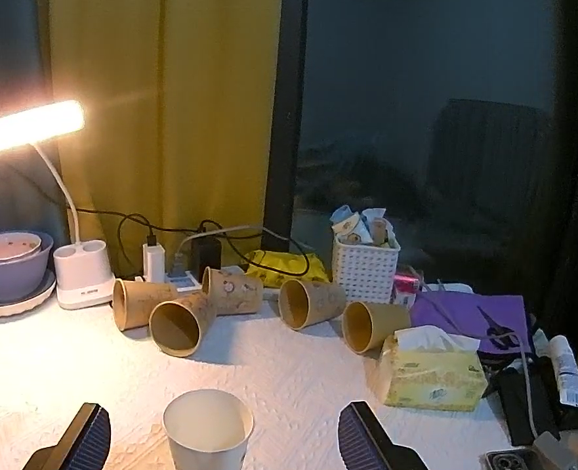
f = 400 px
> Check whether the camera can see a lit desk lamp. True or false?
True
> The spot at pixel <308, 333> is less than 30cm from camera, true? True or false?
False
> Would you say the spot at pixel <533, 249> or the tissue pack is farther from the camera?
The spot at pixel <533, 249>
> Distance from camera to the white basket: does it exceed 110cm? True or false?
False
